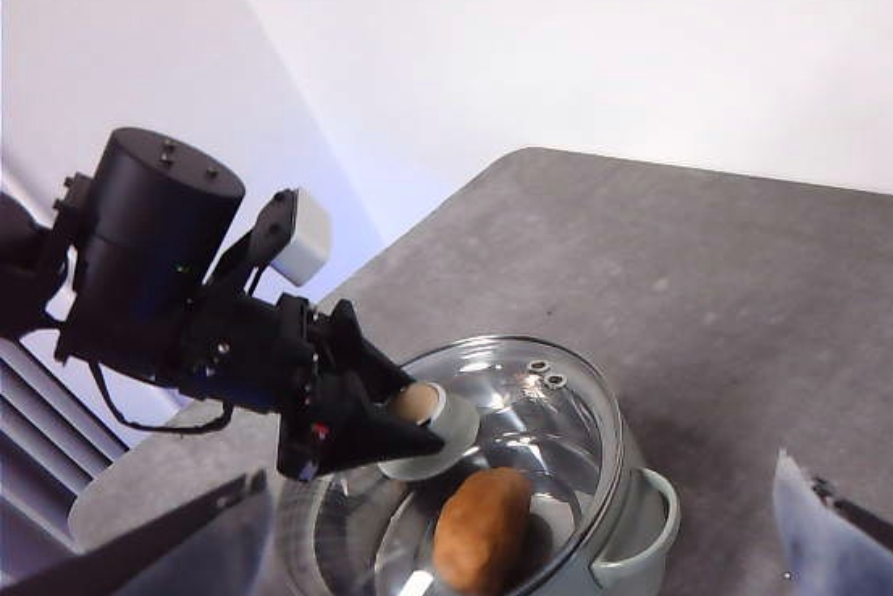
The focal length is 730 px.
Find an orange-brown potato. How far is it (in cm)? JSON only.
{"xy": [482, 524], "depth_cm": 47.8}
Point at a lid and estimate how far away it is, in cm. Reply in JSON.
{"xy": [357, 527], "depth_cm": 52.1}
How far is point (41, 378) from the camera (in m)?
1.33
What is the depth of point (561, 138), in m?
1.04
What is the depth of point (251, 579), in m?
0.12
